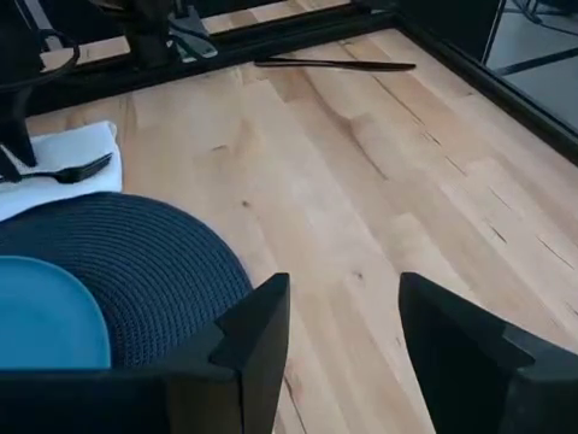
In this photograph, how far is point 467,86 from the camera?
0.488m

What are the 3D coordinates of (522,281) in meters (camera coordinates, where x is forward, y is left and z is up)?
(0.301, -0.186, -0.051)

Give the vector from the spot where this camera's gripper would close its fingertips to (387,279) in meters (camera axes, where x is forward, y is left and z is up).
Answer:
(0.205, -0.064, -0.031)

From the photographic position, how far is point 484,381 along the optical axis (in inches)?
2.48

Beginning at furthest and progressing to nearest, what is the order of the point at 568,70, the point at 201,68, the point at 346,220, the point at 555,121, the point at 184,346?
the point at 568,70
the point at 201,68
the point at 555,121
the point at 346,220
the point at 184,346

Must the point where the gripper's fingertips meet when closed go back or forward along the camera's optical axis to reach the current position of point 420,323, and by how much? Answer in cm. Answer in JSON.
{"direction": "back", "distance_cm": 2.1}

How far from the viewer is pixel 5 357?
296 millimetres

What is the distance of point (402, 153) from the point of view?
413 millimetres

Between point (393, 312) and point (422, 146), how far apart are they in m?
0.205

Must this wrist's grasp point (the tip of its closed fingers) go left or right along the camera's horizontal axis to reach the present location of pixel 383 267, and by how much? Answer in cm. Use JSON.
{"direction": "right", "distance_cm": 6.3}

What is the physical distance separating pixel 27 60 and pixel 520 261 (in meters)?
0.467

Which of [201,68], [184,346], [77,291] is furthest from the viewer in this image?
[201,68]

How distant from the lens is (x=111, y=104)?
0.527 meters

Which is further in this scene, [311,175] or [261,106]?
[261,106]

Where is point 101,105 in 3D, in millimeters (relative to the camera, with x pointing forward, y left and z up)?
(526, 247, 148)

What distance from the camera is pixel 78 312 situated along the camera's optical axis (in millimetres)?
305

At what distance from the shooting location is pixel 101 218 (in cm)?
38.3

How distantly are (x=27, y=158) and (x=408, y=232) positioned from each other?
1.284 ft

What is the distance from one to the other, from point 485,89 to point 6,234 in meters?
0.549

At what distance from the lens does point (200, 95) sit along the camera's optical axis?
20.52 inches

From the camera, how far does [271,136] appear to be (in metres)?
0.451

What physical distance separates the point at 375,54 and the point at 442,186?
27.5cm

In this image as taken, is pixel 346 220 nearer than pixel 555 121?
Yes

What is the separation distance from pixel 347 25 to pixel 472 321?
614mm

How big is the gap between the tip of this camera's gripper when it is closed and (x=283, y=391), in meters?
0.186

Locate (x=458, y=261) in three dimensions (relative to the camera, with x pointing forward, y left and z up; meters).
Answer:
(0.319, -0.142, -0.037)

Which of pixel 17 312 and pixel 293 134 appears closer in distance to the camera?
pixel 17 312
